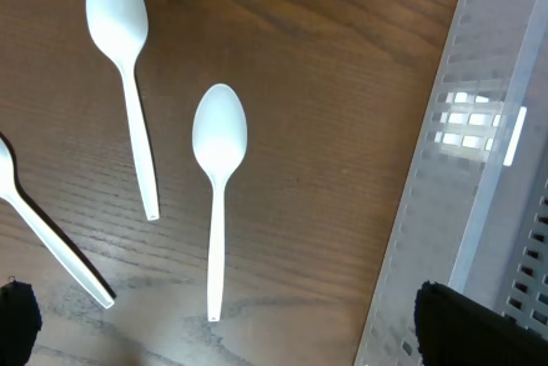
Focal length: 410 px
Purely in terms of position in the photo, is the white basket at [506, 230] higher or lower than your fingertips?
higher

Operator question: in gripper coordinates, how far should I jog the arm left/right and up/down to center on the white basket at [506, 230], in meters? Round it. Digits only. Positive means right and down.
+0.22, +0.11

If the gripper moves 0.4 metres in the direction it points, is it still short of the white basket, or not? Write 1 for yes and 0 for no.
0

